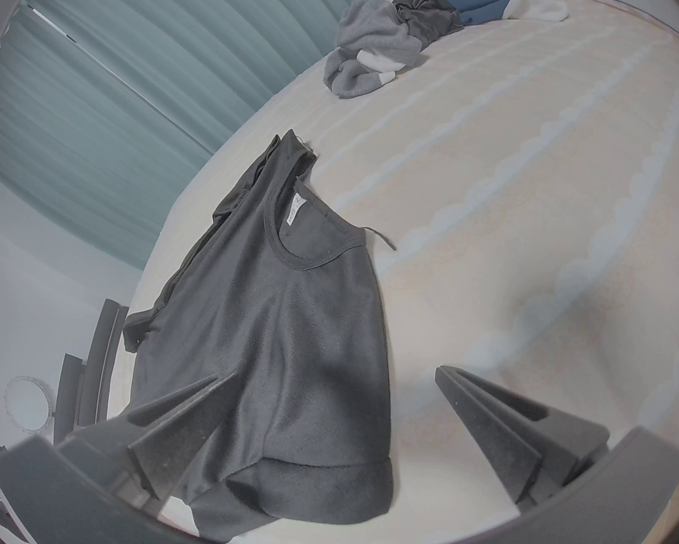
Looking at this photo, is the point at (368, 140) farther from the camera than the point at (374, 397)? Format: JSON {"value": true}
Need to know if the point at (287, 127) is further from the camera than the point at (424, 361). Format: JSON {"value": true}
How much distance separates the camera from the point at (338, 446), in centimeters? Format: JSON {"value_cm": 9.5}
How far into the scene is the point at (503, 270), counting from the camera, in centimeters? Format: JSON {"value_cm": 9.5}
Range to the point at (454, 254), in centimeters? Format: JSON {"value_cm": 11.3}
